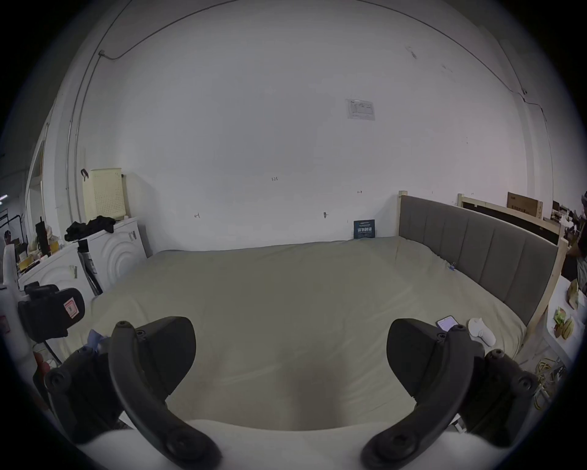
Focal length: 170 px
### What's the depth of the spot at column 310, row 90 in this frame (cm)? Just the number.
96.4

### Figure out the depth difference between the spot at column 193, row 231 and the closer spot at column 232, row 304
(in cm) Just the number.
64.1

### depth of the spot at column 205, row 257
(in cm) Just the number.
106.1

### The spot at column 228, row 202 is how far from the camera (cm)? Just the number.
119.1

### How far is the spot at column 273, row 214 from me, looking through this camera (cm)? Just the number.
122.2

